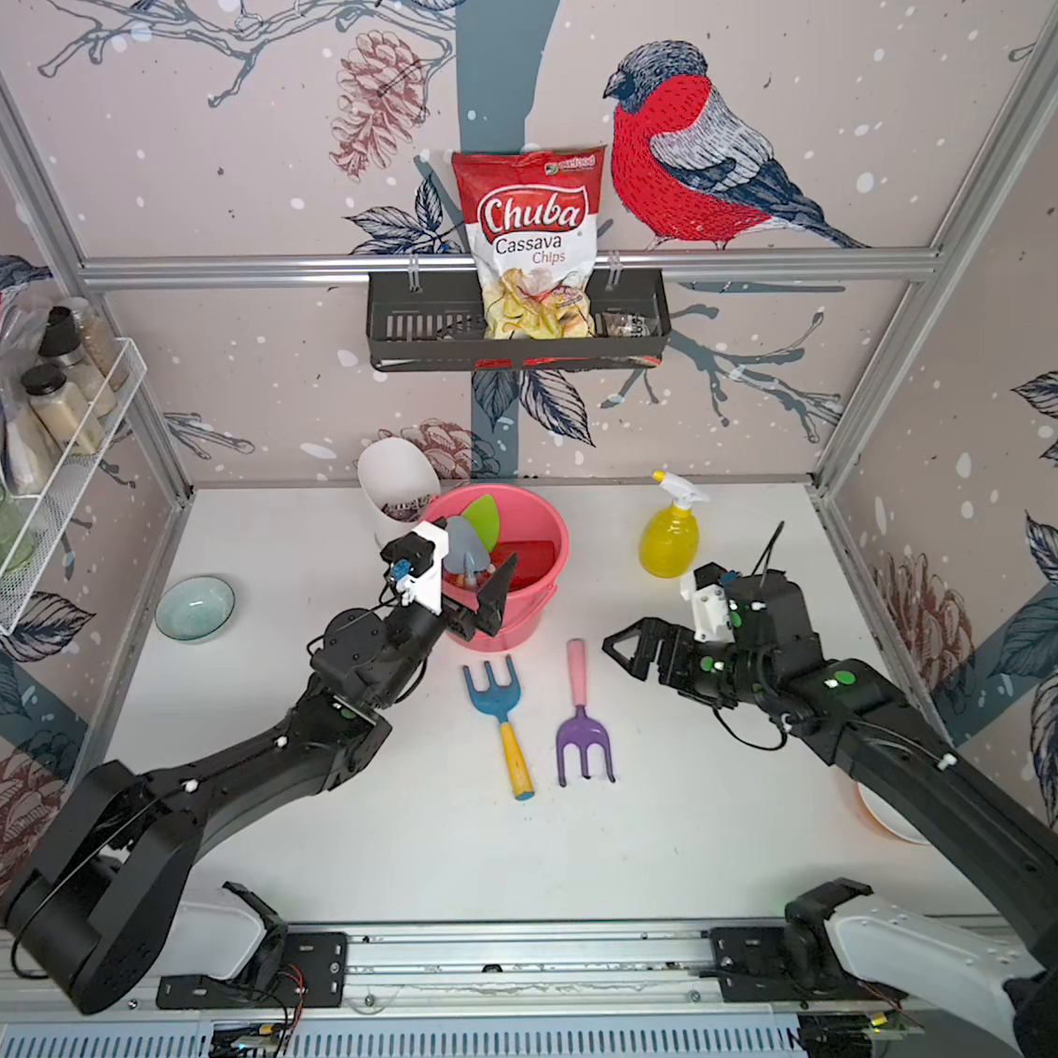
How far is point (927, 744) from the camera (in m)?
0.51
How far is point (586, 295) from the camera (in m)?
0.89
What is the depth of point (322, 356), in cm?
109.6
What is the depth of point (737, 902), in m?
0.80
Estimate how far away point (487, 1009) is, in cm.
72.8
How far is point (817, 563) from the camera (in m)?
1.13
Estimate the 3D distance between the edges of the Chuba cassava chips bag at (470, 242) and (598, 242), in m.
0.16
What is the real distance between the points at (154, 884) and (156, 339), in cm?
88.2
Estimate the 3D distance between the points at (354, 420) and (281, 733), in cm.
71.4
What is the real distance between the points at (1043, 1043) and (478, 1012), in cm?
50.4
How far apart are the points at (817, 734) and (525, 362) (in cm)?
57.6
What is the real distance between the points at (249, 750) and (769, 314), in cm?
97.9
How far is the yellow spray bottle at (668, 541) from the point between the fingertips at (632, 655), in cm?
35.9
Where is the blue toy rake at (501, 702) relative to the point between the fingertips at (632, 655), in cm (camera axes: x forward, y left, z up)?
12.7, 15.1, -8.6
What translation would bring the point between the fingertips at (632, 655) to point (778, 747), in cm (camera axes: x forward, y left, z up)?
-15.5, -10.4, -6.1
